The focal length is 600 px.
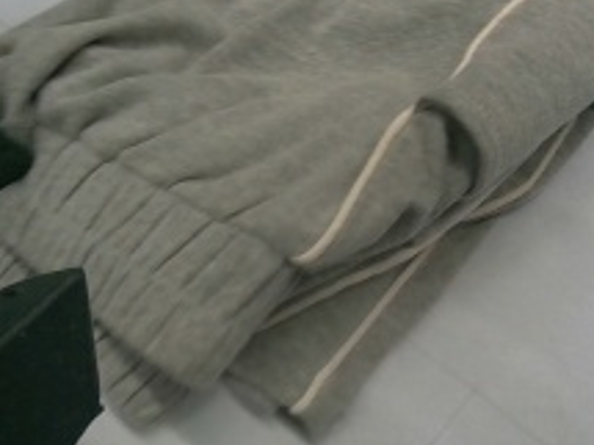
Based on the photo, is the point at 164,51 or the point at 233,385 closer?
the point at 233,385

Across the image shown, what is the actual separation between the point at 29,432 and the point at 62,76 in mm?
180

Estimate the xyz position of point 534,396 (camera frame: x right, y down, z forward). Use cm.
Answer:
(7.1, 5.2, 17.3)

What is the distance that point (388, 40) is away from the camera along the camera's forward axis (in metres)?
0.23

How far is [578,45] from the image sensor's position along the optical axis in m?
0.18

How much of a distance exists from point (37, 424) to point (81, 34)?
19.1 cm

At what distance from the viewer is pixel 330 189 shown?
16.4 centimetres

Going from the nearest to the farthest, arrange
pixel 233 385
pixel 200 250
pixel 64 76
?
pixel 200 250, pixel 233 385, pixel 64 76

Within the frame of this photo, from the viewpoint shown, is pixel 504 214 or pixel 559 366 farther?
pixel 504 214

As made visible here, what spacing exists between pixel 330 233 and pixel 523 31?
0.09m

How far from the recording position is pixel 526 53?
17.7cm

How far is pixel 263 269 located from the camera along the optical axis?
0.16 meters

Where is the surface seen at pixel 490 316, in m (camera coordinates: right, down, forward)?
(0.062, 0.030, 0.188)

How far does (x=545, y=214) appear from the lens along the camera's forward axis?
204 millimetres

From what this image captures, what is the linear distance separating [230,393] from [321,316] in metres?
0.04

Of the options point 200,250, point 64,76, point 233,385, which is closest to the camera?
point 200,250

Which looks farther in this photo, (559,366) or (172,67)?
(172,67)

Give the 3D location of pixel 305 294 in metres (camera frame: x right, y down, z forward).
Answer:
(0.003, 0.021, 0.176)

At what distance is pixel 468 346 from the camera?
0.18 metres

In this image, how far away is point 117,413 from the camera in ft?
0.62

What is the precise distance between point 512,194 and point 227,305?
0.10 m

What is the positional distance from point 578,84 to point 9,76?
0.634 ft

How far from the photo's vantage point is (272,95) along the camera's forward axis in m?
0.21
